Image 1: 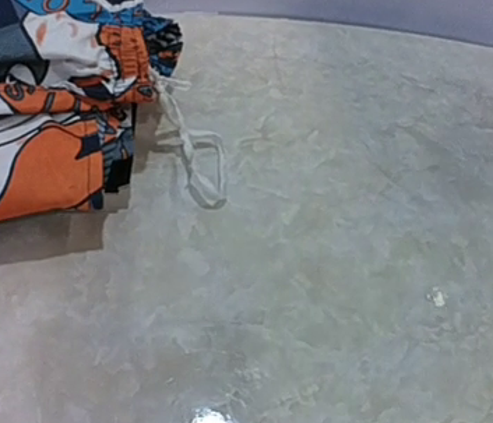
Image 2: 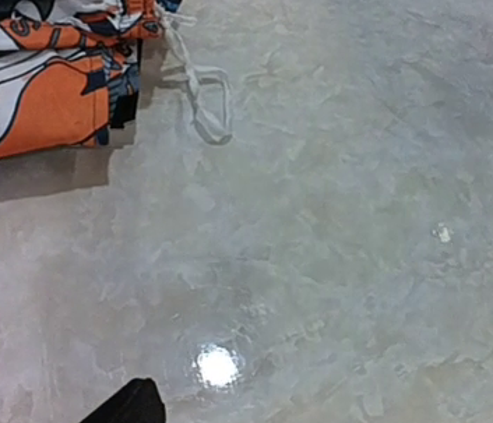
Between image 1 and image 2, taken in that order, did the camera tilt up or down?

down

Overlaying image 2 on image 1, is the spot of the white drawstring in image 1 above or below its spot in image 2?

below

